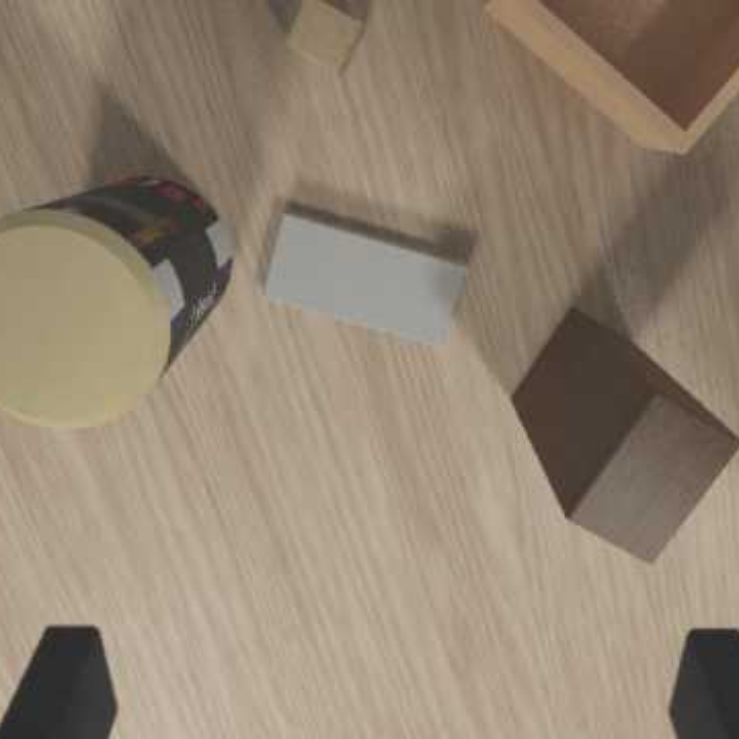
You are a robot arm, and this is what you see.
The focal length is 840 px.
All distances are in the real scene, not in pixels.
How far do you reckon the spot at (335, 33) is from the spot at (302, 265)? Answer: ~9.9cm
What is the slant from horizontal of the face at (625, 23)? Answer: ~0 deg
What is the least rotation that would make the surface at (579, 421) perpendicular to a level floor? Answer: ~0 deg
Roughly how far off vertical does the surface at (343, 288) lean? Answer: ~90 deg
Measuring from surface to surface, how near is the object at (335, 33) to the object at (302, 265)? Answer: ~5.7cm
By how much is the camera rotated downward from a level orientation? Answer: ~73 deg
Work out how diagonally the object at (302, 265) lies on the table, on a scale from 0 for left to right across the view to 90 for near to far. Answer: ~16 deg
